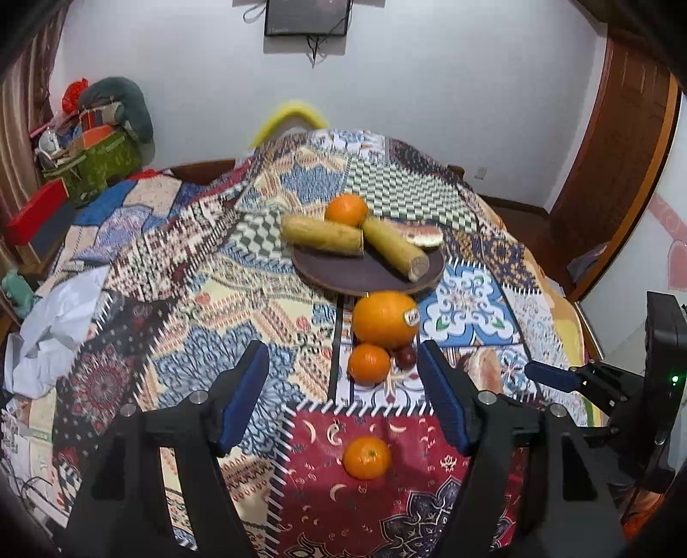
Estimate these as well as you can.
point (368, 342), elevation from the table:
2.0 centimetres
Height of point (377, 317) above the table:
4.4 centimetres
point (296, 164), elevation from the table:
1.6 centimetres
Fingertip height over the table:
9.8 centimetres
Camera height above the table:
21.4 centimetres
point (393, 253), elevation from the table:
3.2 centimetres
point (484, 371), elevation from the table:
3.5 centimetres
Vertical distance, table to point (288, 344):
0.0 centimetres
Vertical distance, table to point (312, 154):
2.6 centimetres
